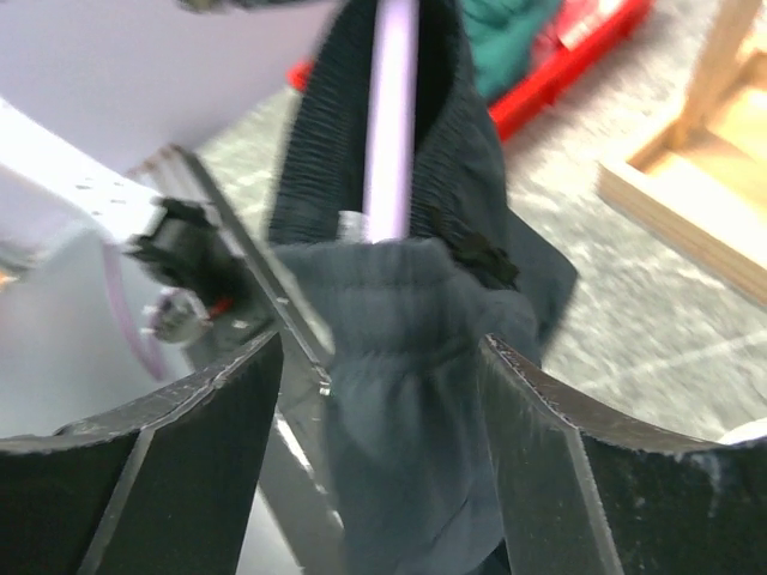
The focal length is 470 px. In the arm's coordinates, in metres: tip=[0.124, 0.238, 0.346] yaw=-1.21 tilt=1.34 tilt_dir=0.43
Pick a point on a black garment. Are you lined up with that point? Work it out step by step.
Black garment: pixel (409, 308)
Going straight down, the gripper lands at: (398, 366)
Error right in the picture: about 0.007 m
Error up in the picture: about 0.019 m
Picture right, in the arm's axes = (cos(yaw), sin(yaw)) = (cos(-1.21), sin(-1.21)) = (0.353, -0.936)
Picture up, in the arm's axes = (-sin(yaw), cos(yaw)) = (0.936, 0.353)
Move = error right * picture right + error up * picture up = 0.007 * (0.353, -0.936) + 0.019 * (0.936, 0.353) = (0.020, 0.000) m
Goal = tip + move = (0.124, 0.238) + (0.020, 0.000) = (0.144, 0.238) m
Length of the move = sqrt(0.020^2 + 0.000^2) = 0.02000 m
Lined up (within 0.02 m)? 0.02000 >= 0.02, so no
